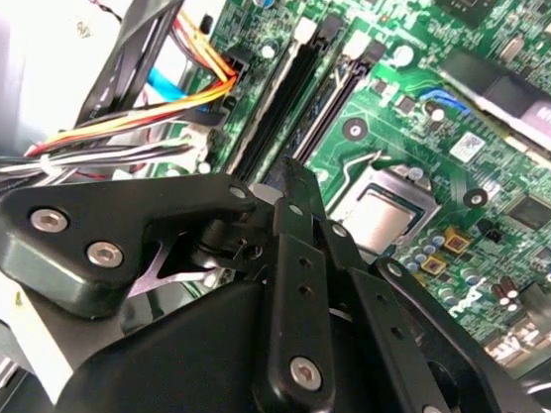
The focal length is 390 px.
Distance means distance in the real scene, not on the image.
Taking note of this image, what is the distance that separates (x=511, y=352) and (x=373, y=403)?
23.1 cm

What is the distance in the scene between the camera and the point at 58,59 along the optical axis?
20.4cm

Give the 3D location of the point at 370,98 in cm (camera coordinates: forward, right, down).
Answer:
(18.5, 4.4, -5.0)

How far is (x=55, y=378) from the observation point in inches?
2.57

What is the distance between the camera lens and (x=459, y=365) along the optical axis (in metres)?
0.099

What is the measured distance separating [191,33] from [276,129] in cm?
6.8

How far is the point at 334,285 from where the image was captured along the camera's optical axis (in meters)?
0.109

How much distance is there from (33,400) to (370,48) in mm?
268

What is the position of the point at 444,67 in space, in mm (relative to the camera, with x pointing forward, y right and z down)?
(147, 62, -51)

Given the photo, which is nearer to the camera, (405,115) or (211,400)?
(211,400)

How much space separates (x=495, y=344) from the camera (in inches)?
10.15

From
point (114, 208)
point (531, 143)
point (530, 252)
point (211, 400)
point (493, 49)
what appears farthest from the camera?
point (530, 252)

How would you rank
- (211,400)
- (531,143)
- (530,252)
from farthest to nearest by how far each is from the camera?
(530,252) > (531,143) > (211,400)

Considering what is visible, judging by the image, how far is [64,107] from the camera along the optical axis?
218 mm

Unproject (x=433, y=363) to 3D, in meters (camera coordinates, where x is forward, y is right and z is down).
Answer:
(0.104, 0.042, 0.042)

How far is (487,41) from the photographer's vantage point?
168mm

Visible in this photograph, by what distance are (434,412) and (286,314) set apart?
3.1 centimetres

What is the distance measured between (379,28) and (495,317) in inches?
7.57

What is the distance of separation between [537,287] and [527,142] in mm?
152

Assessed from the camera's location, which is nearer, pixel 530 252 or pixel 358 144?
pixel 358 144

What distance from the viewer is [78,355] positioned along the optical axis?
66 millimetres

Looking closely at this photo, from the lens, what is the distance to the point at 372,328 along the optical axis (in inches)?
3.38

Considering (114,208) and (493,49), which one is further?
(493,49)
